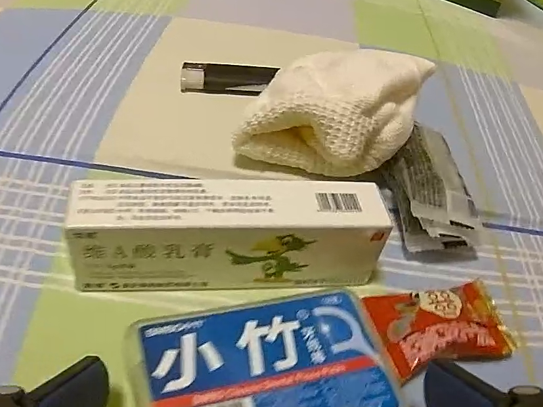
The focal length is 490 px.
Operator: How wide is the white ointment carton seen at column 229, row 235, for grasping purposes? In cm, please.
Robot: approximately 4.5 centimetres
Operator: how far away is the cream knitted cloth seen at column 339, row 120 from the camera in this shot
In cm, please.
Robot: approximately 21.7 centimetres
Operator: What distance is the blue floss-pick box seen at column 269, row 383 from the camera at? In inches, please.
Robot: approximately 5.8 inches
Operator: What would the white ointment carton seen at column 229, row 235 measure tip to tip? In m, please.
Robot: approximately 0.127 metres
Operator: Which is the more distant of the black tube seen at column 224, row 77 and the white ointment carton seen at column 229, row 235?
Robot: the black tube
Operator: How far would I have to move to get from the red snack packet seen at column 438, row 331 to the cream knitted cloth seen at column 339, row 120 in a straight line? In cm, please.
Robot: approximately 10.2 centimetres
